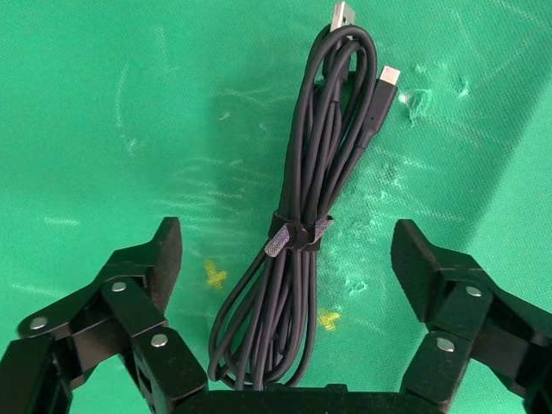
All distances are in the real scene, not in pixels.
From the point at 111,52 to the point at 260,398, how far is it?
0.175m

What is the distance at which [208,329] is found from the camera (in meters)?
0.203

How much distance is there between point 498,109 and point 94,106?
196 mm

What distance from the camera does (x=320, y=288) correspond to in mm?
196

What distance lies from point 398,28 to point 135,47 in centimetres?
12.4

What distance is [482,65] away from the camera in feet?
0.574

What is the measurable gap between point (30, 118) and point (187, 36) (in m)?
0.092

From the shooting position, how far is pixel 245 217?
190 mm

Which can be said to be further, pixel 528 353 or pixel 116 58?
pixel 116 58

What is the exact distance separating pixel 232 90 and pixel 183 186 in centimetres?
5.4

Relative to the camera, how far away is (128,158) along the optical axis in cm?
18.9

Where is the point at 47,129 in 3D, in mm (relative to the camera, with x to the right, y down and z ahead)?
(-118, -40, 189)

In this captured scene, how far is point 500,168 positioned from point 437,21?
0.075 meters

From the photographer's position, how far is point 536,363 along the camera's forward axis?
10.0cm

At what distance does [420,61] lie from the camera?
175mm

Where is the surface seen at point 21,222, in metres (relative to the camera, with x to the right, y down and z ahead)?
(-0.137, 0.008, 0.197)

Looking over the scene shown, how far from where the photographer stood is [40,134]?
7.47 inches

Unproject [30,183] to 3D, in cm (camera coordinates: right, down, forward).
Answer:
(-13.0, -1.2, 19.3)

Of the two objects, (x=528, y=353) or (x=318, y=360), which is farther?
(x=318, y=360)

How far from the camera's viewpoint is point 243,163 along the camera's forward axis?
186mm

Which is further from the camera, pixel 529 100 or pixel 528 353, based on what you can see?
pixel 529 100
